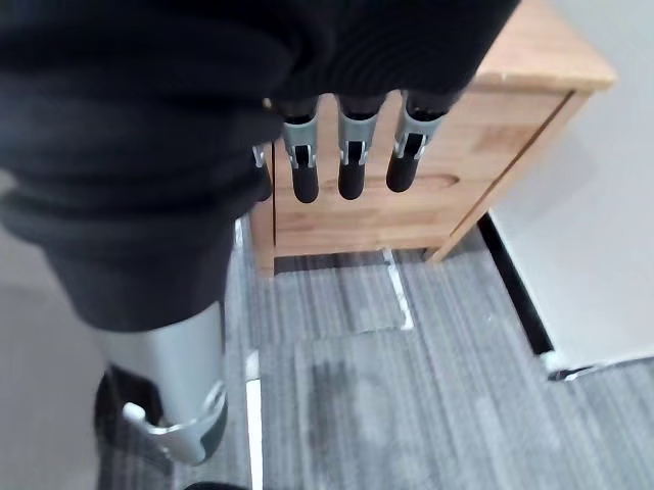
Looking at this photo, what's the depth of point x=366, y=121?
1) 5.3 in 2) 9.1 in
1) 5.3 in
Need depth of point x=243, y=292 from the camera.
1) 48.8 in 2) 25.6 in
2) 25.6 in
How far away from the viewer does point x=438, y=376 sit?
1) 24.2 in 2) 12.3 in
1) 24.2 in
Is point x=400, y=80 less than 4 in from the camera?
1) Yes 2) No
1) Yes
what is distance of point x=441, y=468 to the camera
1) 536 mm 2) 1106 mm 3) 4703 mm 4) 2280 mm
1) 536 mm
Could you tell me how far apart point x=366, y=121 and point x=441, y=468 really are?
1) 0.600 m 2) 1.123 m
1) 0.600 m
